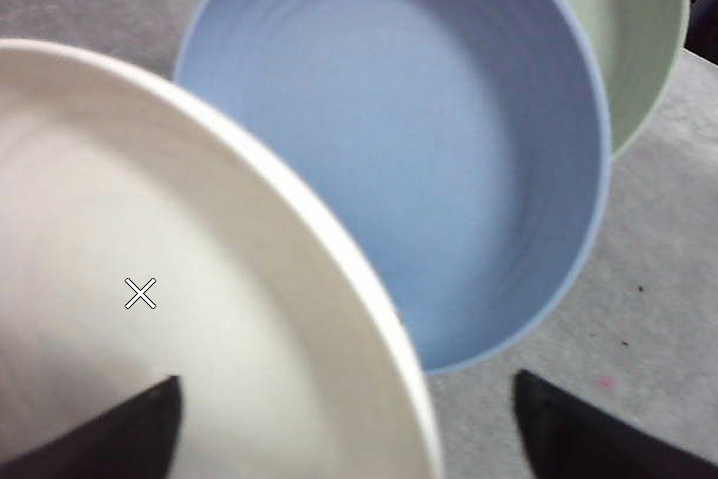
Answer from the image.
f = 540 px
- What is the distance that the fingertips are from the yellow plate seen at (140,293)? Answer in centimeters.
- 7.2 cm
